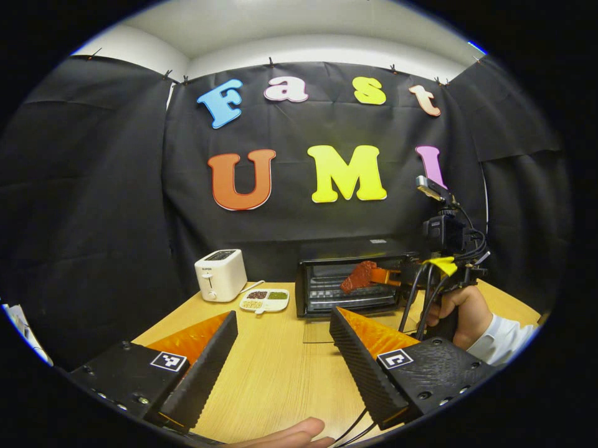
What's the straight distance from point (400,152) over to the wooden worktop located at (268,373)? Reply in plain English.
It comes to 103 centimeters.
Estimate the distance from the camera to point (156,156). Reply in plain English.
Point (156,156) sits about 63 centimeters away.
Estimate depth: the wooden worktop located at (268,373). Reply in plain English.
That's 26 centimeters.
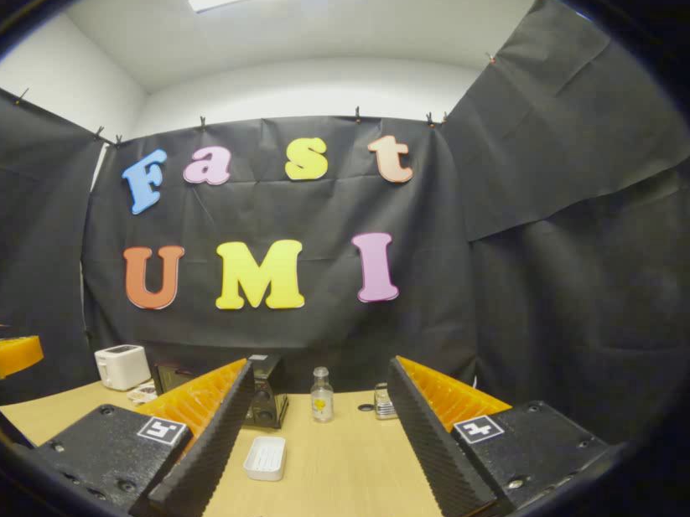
What's the straight distance from the oven located at (264,401) over to the white rectangular dish located at (265,458)? Reply in plain English.
It comes to 18 centimeters.
Estimate the distance from the camera to the white rectangular dish located at (265,458). Reply in plain English.
The white rectangular dish located at (265,458) sits about 41 centimeters away.
Estimate depth: point (259,255). Reply in plain English.
That's 104 centimeters.
